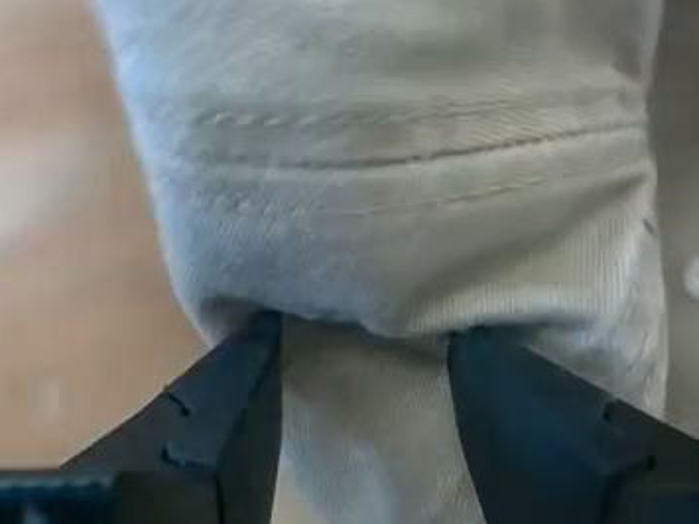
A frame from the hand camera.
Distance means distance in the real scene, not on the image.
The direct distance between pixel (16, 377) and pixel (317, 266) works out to 0.068 meters.
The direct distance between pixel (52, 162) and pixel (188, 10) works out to 0.046 meters.
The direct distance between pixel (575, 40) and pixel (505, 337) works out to 0.049 meters.
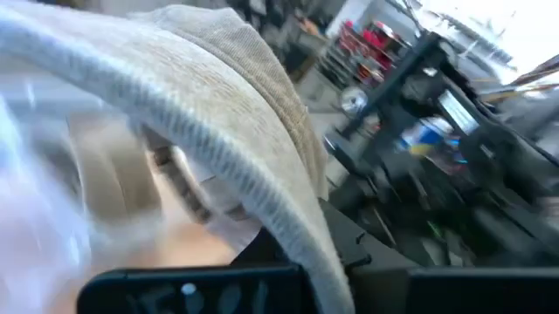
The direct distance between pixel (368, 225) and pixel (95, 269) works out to 0.385 meters.
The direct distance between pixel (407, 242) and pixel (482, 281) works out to 0.342 meters.
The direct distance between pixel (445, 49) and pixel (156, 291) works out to 0.806 meters.
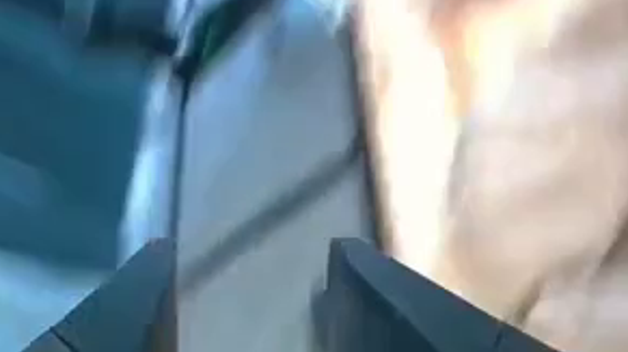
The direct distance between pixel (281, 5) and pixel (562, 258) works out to 0.452 meters.
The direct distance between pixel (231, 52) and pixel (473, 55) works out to 0.368 meters.
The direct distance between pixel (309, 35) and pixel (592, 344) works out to 0.406 meters.
